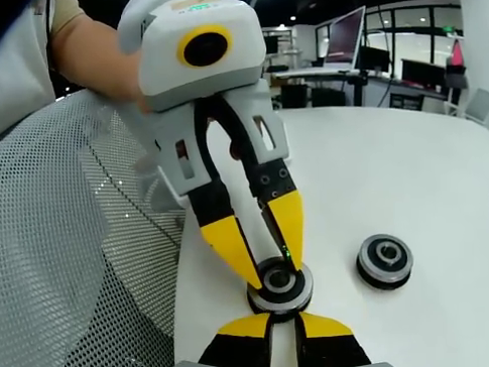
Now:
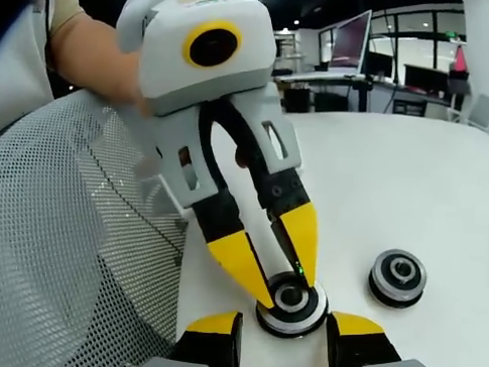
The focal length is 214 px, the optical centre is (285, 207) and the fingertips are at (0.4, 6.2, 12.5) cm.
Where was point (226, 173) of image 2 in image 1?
[219, 164]
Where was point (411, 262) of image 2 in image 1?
[398, 246]
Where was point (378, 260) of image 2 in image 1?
[365, 244]
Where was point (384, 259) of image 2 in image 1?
[371, 243]
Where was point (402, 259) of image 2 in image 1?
[388, 243]
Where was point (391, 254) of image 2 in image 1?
[378, 238]
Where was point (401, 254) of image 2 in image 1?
[387, 238]
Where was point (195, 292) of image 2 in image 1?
[192, 283]
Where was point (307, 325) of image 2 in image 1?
[293, 306]
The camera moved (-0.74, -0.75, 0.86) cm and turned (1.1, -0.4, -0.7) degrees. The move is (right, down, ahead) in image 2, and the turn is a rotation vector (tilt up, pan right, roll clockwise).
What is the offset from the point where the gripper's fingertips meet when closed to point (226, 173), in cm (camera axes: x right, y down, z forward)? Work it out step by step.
Same point in image 1: (219, 164)
Lens distortion: small
Without the rotation = (219, 164) rotated by (-1.1, 0.4, 0.7) degrees = (221, 168)
Shift in x = 221 - 226 = -5 px, too small to triangulate
Depth by eye: about 28.0 cm
Right of the camera: about -8.0 cm
Down from the camera: about -4.6 cm
Offset = (right, down, depth) - fingertips = (-8.0, -4.6, 28.0) - (0.4, 6.2, 12.5) = (-8.4, -10.8, 15.5) cm
If I closed now, would that point be between the fingertips? no
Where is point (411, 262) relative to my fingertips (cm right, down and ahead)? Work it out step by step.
Same point in image 1: (398, 246)
Lens distortion: too large to triangulate
Depth by eye: about 13.3 cm
Right of the camera: about 9.3 cm
Down from the camera: about 4.0 cm
Offset = (right, down, depth) - fingertips = (9.3, 4.0, 13.3) - (0.4, 6.2, 12.5) = (8.9, -2.2, 0.8) cm
If I closed now, would that point be between the fingertips? no
